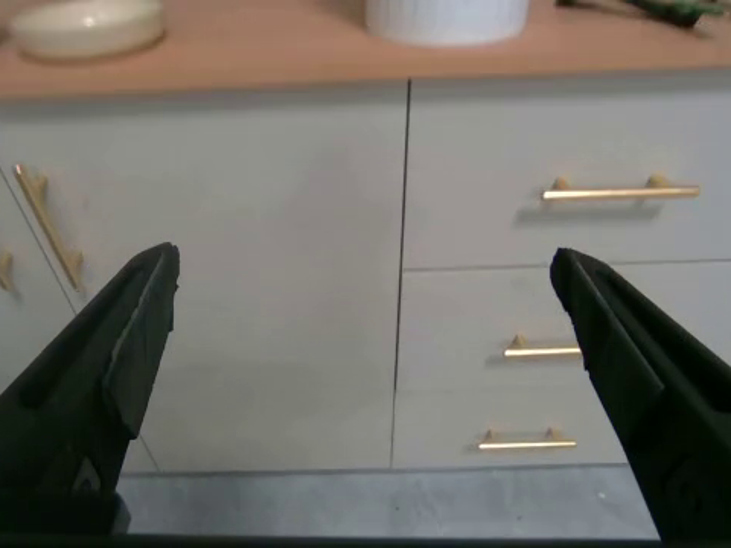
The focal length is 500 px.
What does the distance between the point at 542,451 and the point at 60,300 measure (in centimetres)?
67.3

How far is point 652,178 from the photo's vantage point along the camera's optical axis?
469mm

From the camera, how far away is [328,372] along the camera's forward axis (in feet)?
2.020

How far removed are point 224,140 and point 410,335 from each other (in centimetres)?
30.2

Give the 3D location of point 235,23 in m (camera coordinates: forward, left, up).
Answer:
(0.449, 0.120, 0.232)

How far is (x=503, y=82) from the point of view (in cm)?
39.8

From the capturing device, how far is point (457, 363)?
0.617m

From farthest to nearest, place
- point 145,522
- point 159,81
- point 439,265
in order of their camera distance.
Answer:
point 145,522, point 439,265, point 159,81

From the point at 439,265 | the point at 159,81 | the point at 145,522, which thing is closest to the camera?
the point at 159,81

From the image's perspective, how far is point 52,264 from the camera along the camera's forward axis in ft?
1.602

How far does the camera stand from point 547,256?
52.1 centimetres

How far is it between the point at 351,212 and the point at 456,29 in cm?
17.5

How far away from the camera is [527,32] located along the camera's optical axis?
16.03 inches

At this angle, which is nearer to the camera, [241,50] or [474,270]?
[241,50]

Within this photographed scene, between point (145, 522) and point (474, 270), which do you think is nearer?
point (474, 270)

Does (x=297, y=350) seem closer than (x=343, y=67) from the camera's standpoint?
No

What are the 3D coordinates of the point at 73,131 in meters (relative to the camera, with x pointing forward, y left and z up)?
(0.398, 0.244, 0.119)

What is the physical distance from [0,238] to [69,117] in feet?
0.534

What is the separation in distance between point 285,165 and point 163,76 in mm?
119

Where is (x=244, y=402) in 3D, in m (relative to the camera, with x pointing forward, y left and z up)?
(0.652, 0.161, -0.171)

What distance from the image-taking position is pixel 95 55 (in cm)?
37.5

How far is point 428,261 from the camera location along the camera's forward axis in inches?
20.13

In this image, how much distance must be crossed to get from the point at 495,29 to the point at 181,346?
1.505ft
